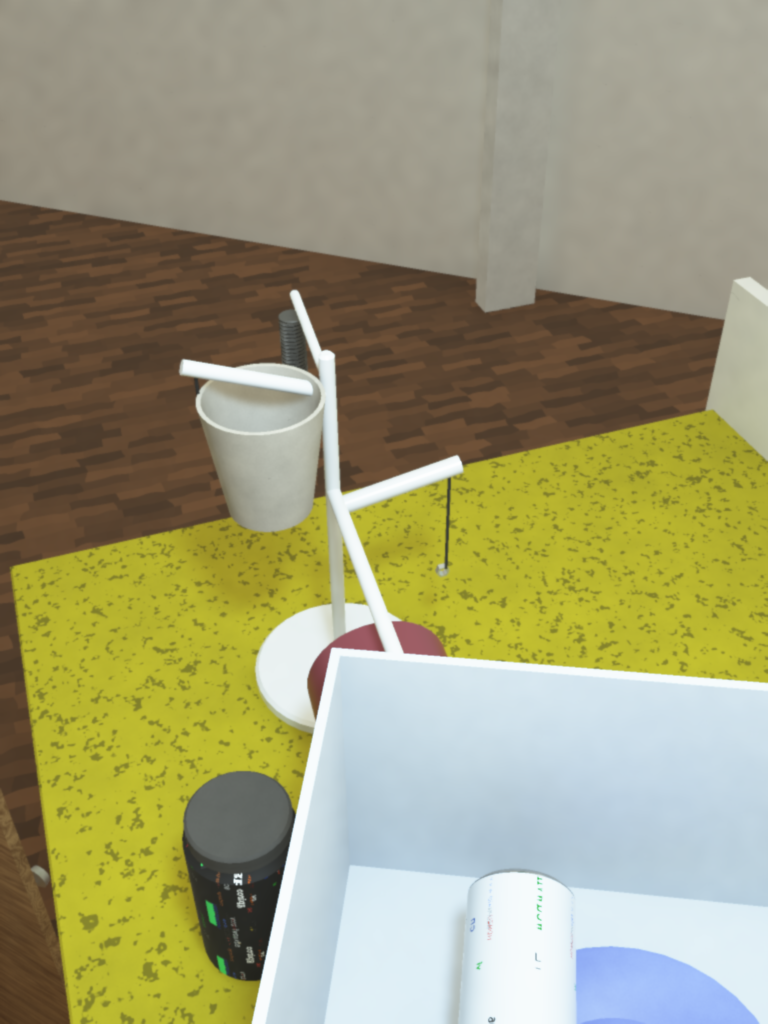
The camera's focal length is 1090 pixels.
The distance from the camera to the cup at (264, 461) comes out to seventy centimetres.
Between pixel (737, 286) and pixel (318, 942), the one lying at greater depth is pixel (737, 286).
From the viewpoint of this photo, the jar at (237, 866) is sixty-three centimetres away.
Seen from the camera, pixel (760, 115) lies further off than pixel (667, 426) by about one hundred sixty-two centimetres.
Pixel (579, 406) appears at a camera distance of two hundred eighty-four centimetres.
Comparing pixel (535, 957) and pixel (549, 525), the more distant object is pixel (549, 525).
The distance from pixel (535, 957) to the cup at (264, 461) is thirty-four centimetres.
